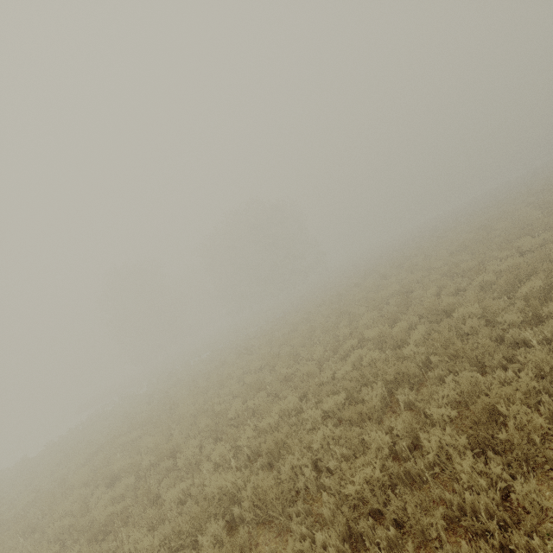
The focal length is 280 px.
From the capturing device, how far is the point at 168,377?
77.1 ft

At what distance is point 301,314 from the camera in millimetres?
21156

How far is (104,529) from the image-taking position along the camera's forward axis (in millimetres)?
6527

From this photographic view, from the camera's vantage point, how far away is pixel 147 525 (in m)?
5.69

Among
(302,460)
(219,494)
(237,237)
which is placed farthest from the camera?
(237,237)

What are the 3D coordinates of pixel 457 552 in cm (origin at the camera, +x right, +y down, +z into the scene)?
(193, 295, 295)

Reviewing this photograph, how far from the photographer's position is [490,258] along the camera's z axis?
11.5 m

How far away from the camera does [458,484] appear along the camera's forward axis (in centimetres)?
378

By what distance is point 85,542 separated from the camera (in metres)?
6.29

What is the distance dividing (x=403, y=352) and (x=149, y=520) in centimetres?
691

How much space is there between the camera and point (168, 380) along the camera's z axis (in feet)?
76.8

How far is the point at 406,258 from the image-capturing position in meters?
21.7

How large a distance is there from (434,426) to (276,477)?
122 inches

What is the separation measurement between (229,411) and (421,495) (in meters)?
6.12

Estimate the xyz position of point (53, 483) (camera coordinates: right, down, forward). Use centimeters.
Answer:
(-968, 897, 1198)

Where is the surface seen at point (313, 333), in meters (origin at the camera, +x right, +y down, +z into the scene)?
(1.91, 2.94, 14.34)

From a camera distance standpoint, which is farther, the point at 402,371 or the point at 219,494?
the point at 402,371

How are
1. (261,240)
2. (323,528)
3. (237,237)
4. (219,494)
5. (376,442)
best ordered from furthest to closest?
(237,237)
(261,240)
(219,494)
(376,442)
(323,528)

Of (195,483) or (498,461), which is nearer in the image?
(498,461)

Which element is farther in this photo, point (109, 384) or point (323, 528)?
point (109, 384)
